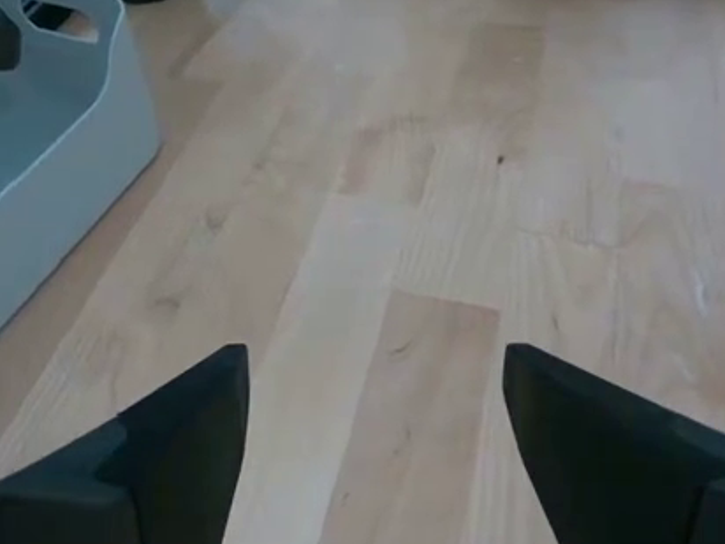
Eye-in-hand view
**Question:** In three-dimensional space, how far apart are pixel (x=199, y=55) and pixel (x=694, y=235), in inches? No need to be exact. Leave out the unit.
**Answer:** 12

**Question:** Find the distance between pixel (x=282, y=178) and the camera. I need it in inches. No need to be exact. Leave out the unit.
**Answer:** 12

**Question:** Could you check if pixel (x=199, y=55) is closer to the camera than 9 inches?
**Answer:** Nope.

